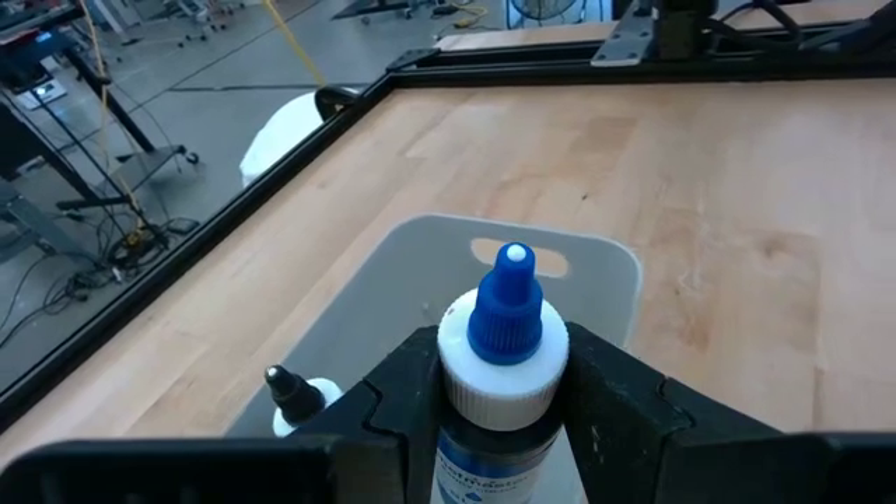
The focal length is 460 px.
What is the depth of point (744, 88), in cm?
41.4
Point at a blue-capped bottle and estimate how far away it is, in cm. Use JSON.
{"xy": [501, 329], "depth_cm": 8.3}
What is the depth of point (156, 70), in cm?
475.7
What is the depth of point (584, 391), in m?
0.085
